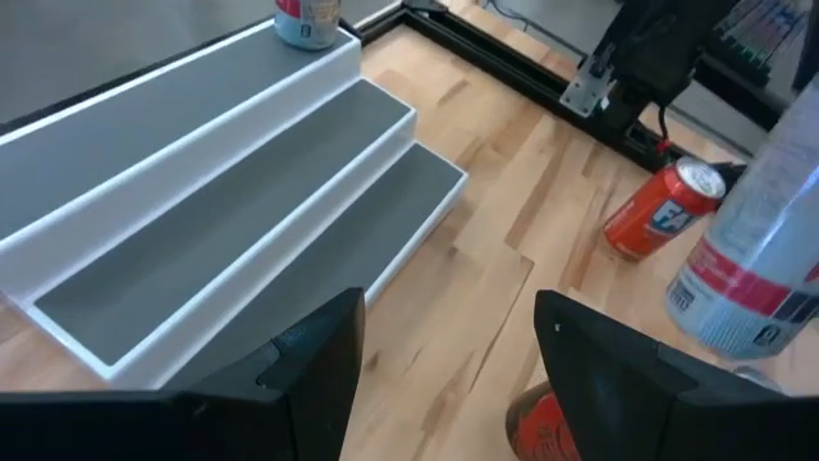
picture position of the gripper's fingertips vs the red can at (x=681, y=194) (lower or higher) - lower
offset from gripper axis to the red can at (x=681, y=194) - 0.259 m right; 0.048 m down
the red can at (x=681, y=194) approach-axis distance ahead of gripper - 0.308 m
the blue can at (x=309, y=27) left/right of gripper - left
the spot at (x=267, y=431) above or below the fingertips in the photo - below
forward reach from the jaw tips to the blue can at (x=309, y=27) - 0.304 m
